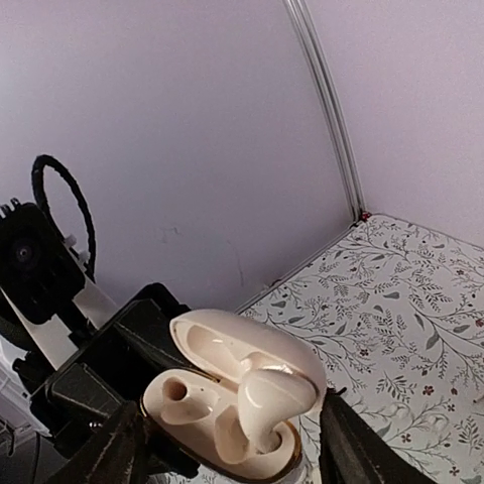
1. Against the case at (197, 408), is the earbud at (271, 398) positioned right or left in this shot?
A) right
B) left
A
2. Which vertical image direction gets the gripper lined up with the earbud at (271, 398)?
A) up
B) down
A
